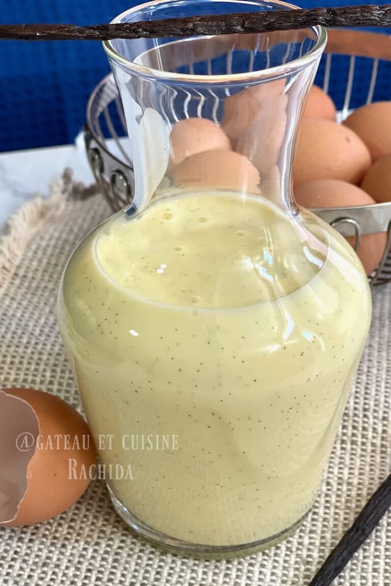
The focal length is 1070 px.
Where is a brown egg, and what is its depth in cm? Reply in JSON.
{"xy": [343, 200], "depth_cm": 48.4}
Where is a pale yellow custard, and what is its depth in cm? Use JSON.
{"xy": [214, 360], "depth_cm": 34.7}
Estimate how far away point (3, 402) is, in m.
0.409
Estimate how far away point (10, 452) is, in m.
0.404
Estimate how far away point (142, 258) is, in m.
0.365
